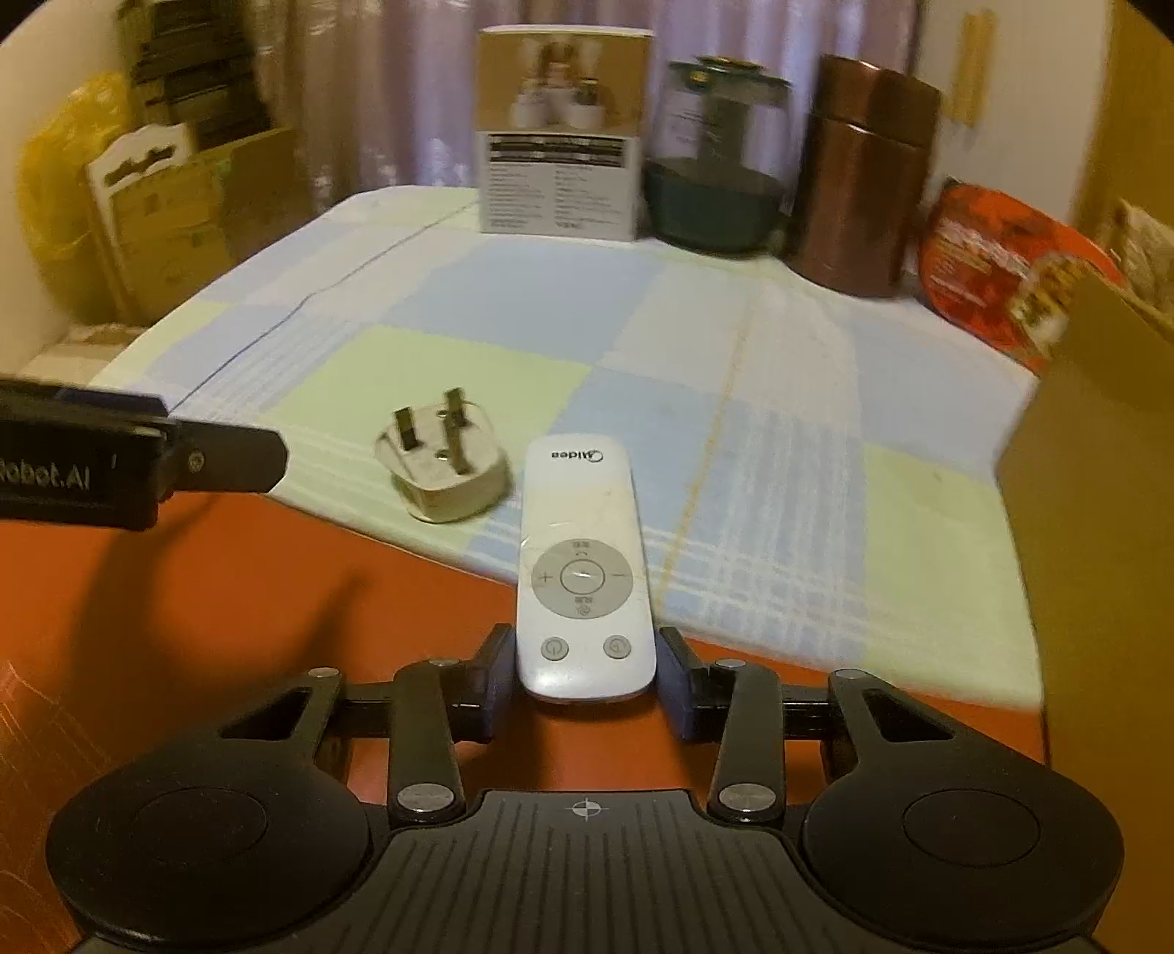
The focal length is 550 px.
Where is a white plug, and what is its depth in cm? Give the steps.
Location: (442, 467)
Endpoints: (395, 484), (495, 434)
Size in pixels = sqrt((495 - 395)**2 + (484 - 434)**2) = 112 px
True size ~ 4.4 cm
Depth = focal length * true size / size in pixels = 550 * 4.4 / 112 = 21.6 cm
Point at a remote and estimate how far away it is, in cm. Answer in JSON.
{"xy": [583, 572], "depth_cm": 15.4}
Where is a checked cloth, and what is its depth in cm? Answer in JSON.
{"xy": [733, 352], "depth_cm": 30.1}
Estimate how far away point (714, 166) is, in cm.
34.9
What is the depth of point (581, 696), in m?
0.14
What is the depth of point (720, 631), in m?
0.18
